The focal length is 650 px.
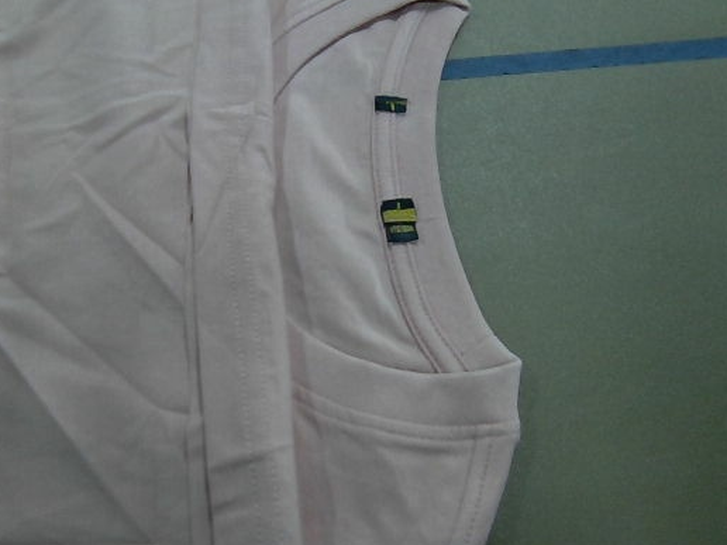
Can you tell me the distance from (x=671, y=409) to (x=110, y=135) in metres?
0.220

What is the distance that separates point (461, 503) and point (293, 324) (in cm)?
7.7

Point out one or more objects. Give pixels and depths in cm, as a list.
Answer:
- small collar tags [400,217]: 23.3 cm

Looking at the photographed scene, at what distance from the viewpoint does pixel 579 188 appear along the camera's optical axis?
239 mm

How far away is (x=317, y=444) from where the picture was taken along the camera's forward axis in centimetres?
20.2

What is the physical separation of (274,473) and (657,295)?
0.140 metres

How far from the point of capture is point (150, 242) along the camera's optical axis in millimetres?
230

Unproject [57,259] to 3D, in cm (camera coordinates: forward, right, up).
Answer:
(22.7, -10.8, 0.4)

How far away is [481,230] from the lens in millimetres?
232

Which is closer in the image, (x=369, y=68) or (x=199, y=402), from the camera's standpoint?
(x=199, y=402)

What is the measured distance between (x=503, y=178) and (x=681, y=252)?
0.218 feet

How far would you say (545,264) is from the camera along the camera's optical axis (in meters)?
0.227

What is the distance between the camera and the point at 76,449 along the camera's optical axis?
20.1cm

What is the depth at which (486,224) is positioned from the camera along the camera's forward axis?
0.233m

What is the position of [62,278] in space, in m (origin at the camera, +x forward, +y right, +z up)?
(0.224, -0.104, -0.002)

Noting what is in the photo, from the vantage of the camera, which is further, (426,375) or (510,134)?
(510,134)

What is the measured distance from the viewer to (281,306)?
22.0cm
